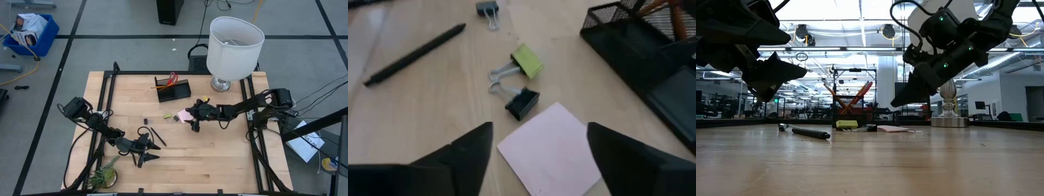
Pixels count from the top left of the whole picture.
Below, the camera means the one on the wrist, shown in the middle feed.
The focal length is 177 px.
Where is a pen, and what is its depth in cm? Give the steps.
Position in the image: (414, 54)
Edge pixels: (365, 85), (466, 24)
Size in the image = sqrt((466 - 365)**2 + (85 - 24)**2) = 118 px
Actual size ~ 14.3 cm
Distance from the camera = focal length * actual size / size in the image = 177 * 14.3 / 118 = 21.4 cm
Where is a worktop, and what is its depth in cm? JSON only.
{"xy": [419, 98], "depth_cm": 18.8}
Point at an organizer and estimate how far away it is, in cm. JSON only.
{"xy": [652, 65], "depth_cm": 20.3}
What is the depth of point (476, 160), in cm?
7.8
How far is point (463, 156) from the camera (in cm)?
6.6
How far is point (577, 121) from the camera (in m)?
0.18
